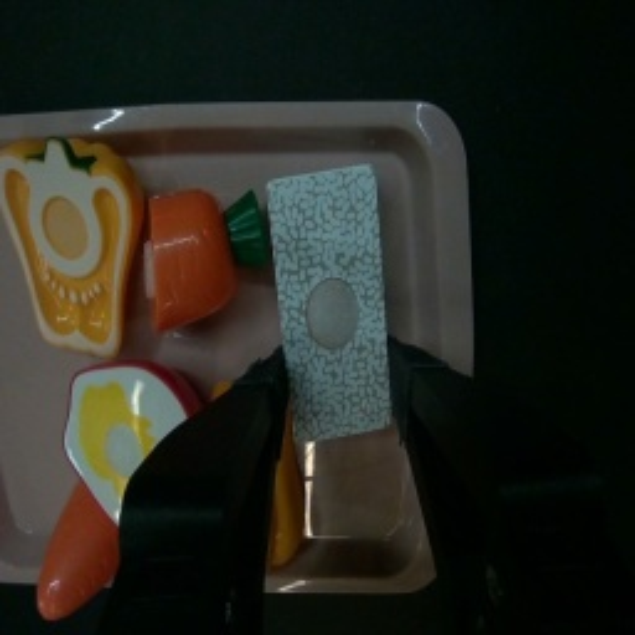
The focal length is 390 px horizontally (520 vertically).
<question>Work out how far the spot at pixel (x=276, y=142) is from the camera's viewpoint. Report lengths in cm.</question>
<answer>13.9cm.</answer>
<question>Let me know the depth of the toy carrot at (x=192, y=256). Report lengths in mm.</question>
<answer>125mm.</answer>
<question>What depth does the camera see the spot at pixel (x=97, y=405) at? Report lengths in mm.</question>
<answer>132mm.</answer>
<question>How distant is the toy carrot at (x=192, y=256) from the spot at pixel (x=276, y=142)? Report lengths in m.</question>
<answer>0.043m.</answer>
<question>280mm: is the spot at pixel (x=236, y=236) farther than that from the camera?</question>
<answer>No.</answer>
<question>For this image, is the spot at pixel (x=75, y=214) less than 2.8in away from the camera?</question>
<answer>No.</answer>
